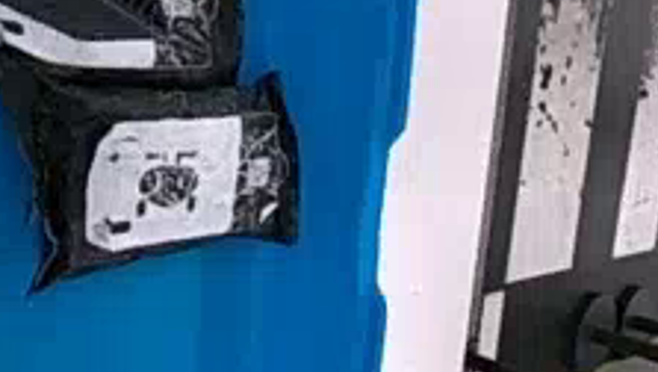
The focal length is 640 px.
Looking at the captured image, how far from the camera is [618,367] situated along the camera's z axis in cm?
246.3

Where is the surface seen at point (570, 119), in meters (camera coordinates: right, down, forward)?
(0.785, -0.216, 2.008)

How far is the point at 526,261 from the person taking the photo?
1.97m

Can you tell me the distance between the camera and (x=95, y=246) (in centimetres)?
26.3

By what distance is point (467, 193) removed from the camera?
480 mm

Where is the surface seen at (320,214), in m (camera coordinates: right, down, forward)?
(-0.004, 0.015, 0.332)

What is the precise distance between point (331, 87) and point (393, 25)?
4.4 cm

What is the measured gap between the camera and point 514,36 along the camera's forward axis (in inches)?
68.53

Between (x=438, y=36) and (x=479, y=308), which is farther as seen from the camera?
(x=479, y=308)

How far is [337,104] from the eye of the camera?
0.32 meters

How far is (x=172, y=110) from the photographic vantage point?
277mm

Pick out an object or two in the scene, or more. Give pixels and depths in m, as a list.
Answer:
- black packets [163, 184]: 0.278 m

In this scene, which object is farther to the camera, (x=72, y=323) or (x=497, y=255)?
(x=497, y=255)

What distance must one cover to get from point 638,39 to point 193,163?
2.32m

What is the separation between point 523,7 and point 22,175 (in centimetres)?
168.2

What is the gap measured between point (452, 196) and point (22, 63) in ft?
1.00

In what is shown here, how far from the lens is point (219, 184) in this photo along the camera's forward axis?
0.973ft

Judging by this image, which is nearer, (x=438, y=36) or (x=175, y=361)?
(x=175, y=361)
